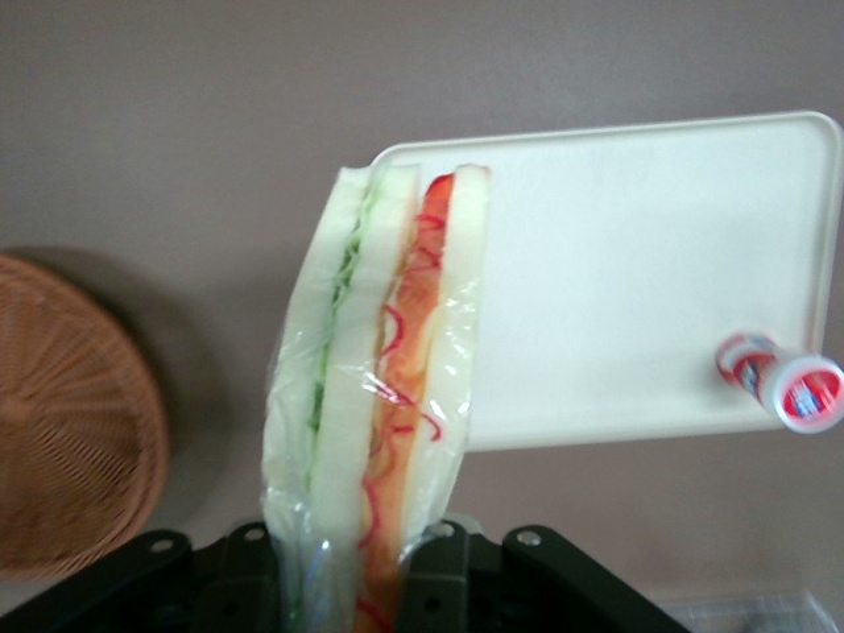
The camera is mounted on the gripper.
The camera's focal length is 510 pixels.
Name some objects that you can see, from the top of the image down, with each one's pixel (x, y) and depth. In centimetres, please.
white tray: [619, 264], 42.9 cm
white red bottle: [805, 392], 37.0 cm
brown wicker basket: [83, 438], 45.8 cm

